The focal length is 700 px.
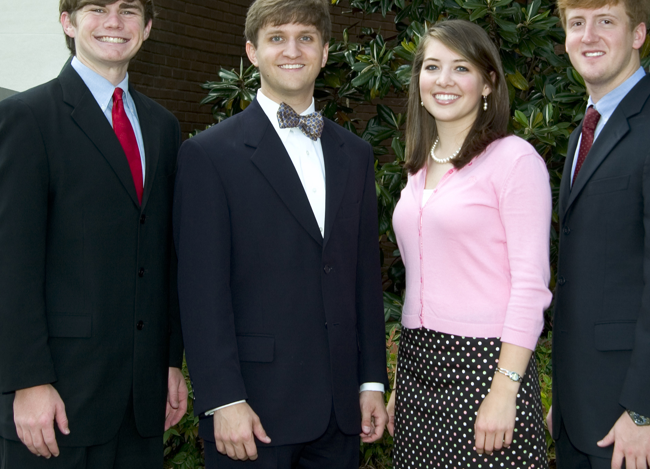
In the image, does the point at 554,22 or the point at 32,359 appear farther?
the point at 554,22

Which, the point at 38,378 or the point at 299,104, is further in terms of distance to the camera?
the point at 299,104

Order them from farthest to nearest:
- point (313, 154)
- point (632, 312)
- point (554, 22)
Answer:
point (554, 22) > point (313, 154) > point (632, 312)

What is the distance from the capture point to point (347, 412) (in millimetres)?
2505

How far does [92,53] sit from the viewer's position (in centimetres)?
248

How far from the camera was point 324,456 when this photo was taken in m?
2.49

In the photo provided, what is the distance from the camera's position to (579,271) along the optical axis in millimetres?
2314

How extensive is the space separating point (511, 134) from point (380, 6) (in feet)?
10.1

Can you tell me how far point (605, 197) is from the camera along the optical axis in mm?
2222

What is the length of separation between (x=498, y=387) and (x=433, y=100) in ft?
3.46

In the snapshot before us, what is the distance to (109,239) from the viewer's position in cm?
238

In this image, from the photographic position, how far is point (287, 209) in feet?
7.90

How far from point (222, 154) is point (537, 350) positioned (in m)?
3.57

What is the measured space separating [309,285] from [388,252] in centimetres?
473

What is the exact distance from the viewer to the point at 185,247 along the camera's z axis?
2334 mm

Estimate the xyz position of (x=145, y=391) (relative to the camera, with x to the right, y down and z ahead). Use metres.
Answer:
(-0.63, 0.55, 2.50)

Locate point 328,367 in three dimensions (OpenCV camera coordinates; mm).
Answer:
(14, 466, 2469)

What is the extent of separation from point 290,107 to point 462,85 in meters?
0.63

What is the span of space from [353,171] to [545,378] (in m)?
2.49

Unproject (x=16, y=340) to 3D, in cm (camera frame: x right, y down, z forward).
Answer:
(-94, 32, 219)

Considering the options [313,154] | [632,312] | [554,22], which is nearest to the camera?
[632,312]

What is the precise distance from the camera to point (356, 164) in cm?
267
